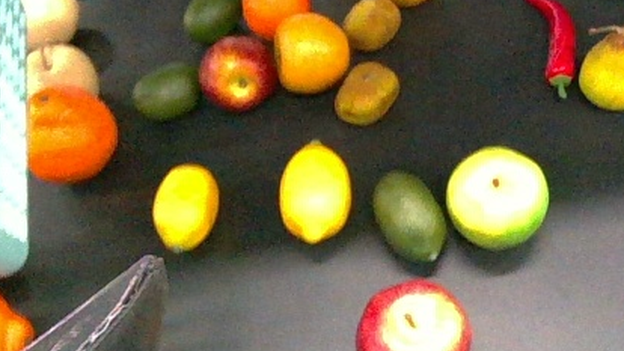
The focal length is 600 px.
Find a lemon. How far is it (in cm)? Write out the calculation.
Position in the image: (314, 192)
Edge pixels: (315, 140), (315, 243)
Apparent span = 243 - 140 = 103 px
Real span: about 9.8 cm
Depth = focal length * real span / apparent span = 600 * 9.8 / 103 = 57.1 cm
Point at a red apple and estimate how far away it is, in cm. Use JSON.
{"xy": [415, 338], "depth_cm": 41.6}
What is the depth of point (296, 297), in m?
0.522
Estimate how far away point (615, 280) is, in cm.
49.5
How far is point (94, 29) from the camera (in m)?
0.822
